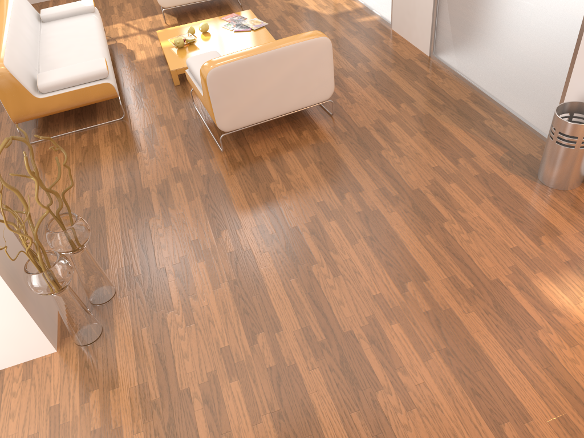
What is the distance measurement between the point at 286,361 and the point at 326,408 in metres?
0.29

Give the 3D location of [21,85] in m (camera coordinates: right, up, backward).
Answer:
(-2.00, 0.99, -3.74)

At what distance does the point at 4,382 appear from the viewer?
242cm

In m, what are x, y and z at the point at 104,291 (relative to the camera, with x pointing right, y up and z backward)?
(-0.99, -0.38, -2.67)

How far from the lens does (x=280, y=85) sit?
348 centimetres

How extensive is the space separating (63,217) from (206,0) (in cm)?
450

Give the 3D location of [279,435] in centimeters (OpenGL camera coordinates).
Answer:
(-5, -89, -208)

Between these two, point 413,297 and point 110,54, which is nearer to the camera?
point 413,297

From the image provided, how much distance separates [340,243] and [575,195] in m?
1.41

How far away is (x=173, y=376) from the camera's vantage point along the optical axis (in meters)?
2.34

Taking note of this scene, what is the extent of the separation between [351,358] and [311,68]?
2057 mm

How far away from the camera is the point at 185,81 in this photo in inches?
180

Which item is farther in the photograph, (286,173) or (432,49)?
(432,49)

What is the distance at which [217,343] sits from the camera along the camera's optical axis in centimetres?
245

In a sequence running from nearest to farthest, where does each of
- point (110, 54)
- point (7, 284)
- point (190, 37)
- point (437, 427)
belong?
point (437, 427)
point (7, 284)
point (190, 37)
point (110, 54)

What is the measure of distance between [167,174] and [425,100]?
79.5 inches

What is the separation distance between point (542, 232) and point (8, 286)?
2.66 m

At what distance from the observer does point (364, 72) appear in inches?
171

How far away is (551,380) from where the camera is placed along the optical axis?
213 cm

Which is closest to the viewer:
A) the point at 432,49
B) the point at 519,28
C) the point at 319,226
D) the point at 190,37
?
the point at 319,226

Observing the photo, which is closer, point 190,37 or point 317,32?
point 317,32

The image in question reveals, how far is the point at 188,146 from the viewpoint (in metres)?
3.76

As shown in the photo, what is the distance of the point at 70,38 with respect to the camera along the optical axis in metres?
4.65
